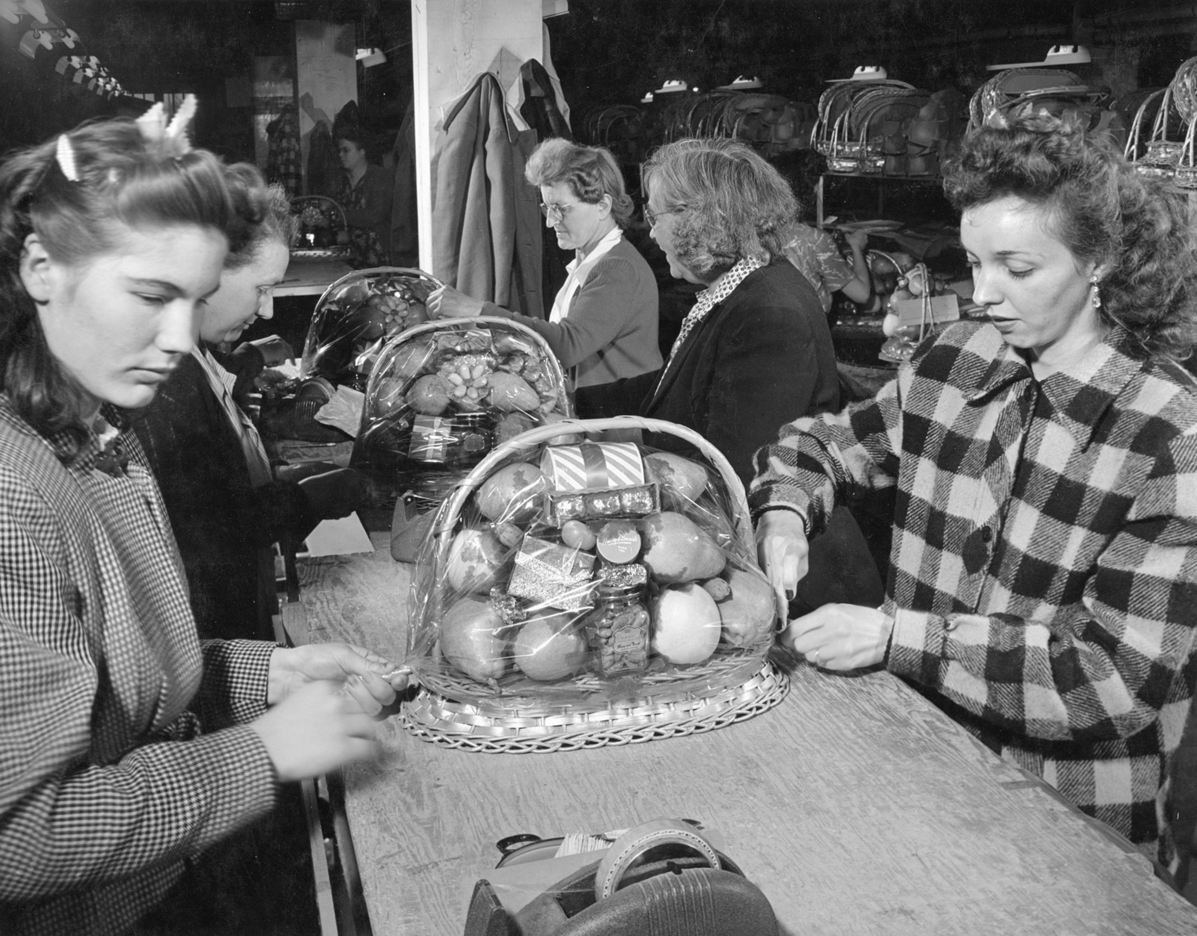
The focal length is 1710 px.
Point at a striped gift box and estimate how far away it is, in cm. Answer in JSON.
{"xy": [593, 466], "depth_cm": 178.7}
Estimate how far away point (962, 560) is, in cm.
201.3
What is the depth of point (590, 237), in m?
3.277
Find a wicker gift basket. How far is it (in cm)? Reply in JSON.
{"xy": [589, 596], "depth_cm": 172.1}
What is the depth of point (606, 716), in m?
1.756
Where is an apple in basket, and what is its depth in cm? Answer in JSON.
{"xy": [475, 639], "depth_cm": 172.9}
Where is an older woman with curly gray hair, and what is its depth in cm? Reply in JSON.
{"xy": [748, 333], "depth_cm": 265.3}
